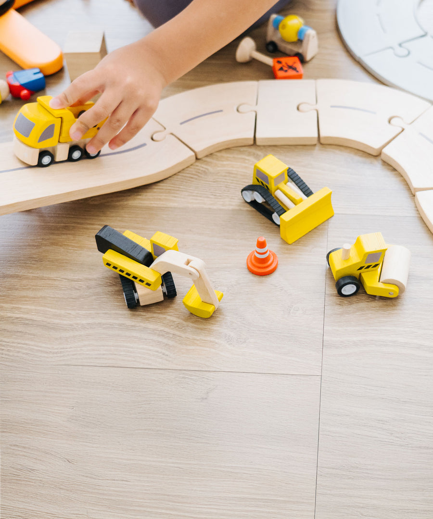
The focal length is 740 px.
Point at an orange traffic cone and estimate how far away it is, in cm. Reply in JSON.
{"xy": [262, 259], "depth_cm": 76.0}
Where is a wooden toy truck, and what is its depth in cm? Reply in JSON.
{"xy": [50, 134], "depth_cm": 78.5}
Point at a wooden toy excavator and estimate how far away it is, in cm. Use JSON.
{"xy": [155, 270], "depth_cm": 72.6}
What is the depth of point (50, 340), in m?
0.738
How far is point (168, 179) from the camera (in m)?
0.854
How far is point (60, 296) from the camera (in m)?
0.766
